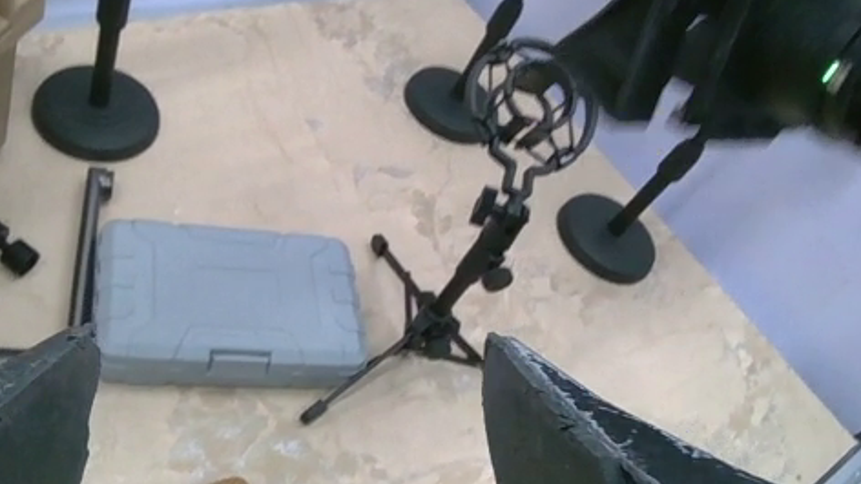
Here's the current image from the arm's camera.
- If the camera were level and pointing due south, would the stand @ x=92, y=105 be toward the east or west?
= east
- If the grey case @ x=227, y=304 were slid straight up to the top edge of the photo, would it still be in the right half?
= no
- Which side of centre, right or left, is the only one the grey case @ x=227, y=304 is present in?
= left
